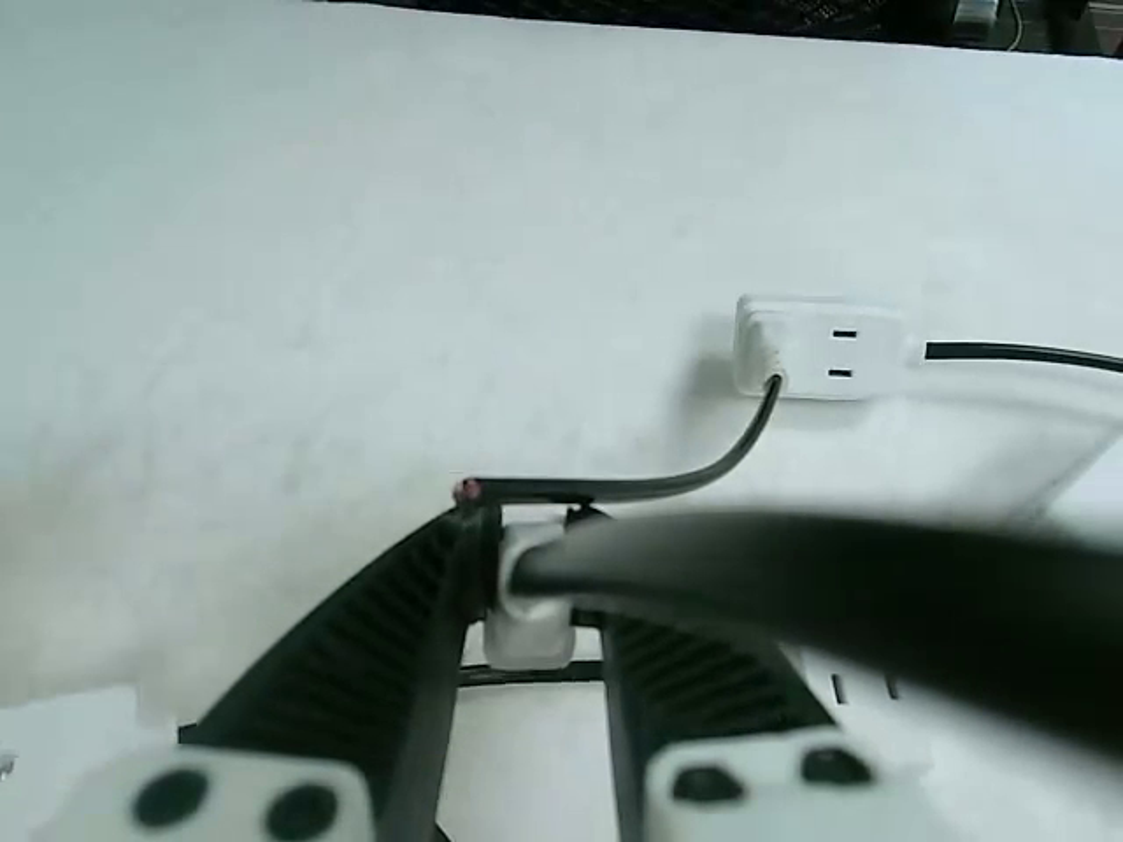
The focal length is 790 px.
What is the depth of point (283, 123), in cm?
37.7
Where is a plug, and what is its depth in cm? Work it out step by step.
Position in the image: (836, 349)
Endpoints: (734, 344), (905, 353)
Size in pixels = √((905 − 734)² + (353 − 344)²) = 171 px
Actual size ≈ 5.3 cm
Depth = focal length × actual size / size in pixels = 790 × 5.3 / 171 = 24.5 cm
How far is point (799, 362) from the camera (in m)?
0.254
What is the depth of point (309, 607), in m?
0.240
